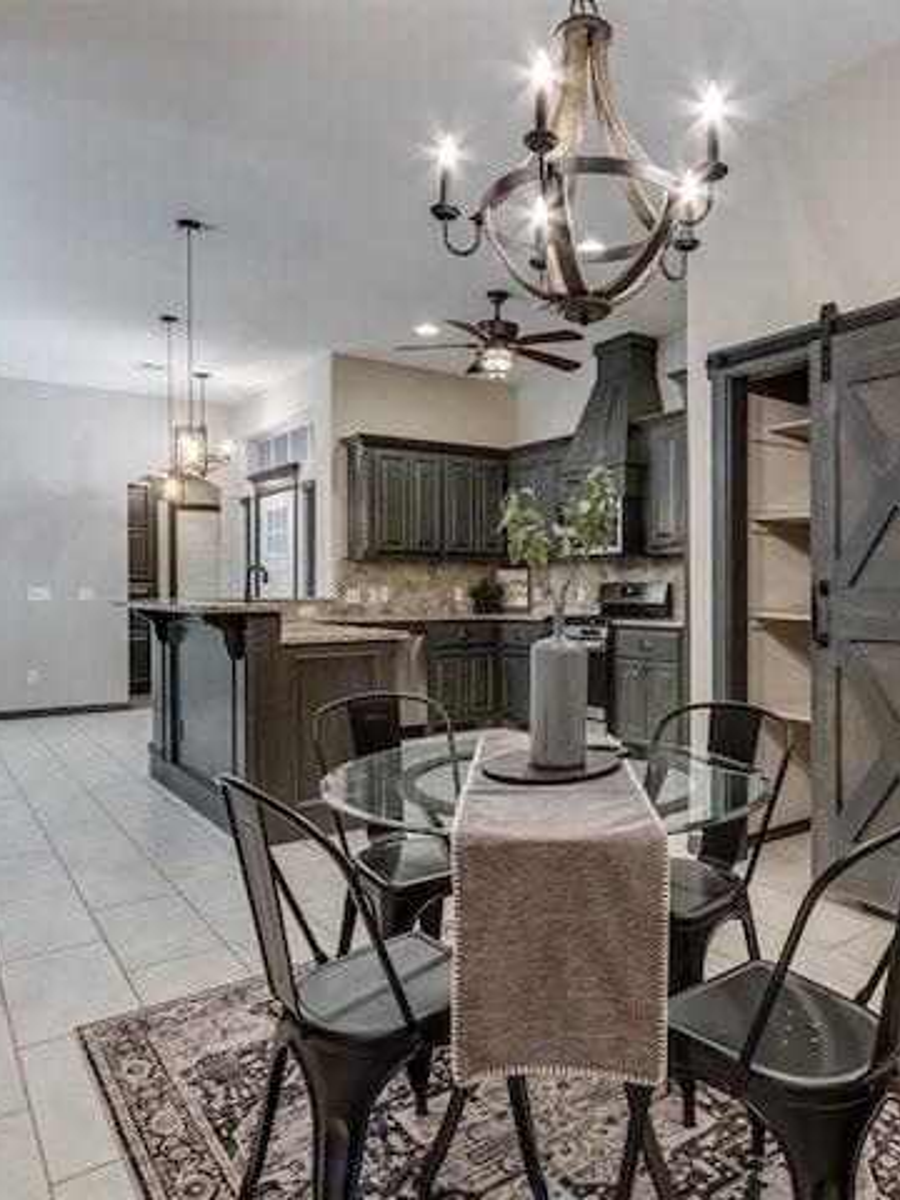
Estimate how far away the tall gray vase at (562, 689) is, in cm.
197.0
